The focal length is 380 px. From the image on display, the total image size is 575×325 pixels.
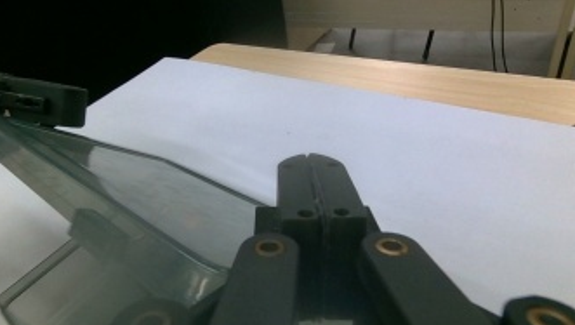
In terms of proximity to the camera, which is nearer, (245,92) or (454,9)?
(245,92)

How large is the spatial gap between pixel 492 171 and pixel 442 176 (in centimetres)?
3.4

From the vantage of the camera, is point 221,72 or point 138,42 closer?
point 221,72

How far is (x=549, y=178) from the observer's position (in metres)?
0.256

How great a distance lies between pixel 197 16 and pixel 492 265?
1.038 meters

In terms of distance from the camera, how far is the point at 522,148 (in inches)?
11.08

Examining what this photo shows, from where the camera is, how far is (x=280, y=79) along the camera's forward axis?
0.445m

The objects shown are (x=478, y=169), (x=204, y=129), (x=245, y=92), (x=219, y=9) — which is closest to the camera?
(x=478, y=169)

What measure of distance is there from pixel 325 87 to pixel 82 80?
695mm

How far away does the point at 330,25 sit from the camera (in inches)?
63.08

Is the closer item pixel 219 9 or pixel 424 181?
pixel 424 181

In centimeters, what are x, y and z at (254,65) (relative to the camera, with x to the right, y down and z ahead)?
(-4.7, -13.8, 53.5)

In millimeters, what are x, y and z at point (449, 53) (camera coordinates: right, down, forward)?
(694, -472, 1643)

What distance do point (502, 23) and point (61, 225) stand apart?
1.436 meters

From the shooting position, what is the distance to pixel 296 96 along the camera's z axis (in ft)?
1.333

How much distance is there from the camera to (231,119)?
39.6 centimetres

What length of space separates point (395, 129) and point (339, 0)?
4.408 feet

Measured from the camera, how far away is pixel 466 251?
0.745ft

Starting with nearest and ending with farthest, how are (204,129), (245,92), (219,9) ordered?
(204,129), (245,92), (219,9)

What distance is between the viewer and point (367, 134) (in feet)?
1.086

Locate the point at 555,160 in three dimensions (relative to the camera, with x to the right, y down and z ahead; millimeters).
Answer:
(185, -1, 266)

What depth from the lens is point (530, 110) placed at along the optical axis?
0.345m

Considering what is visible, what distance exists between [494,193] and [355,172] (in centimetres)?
9.6
